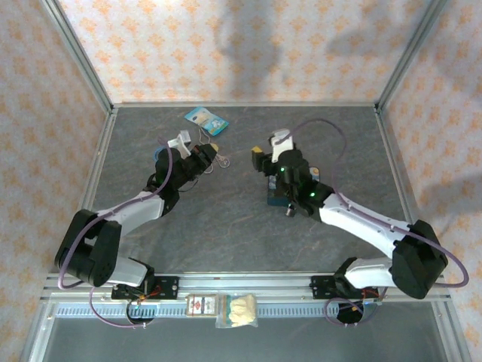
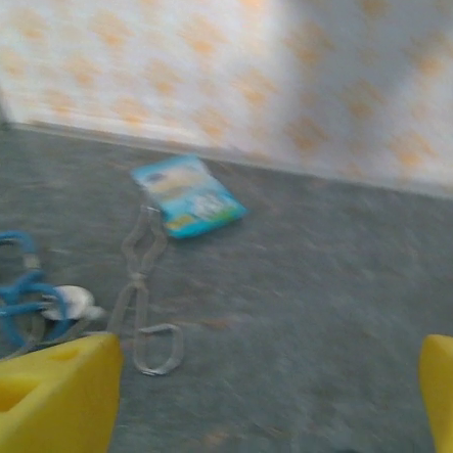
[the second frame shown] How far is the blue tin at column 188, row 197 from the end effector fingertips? 41.5 cm from the fingertips.
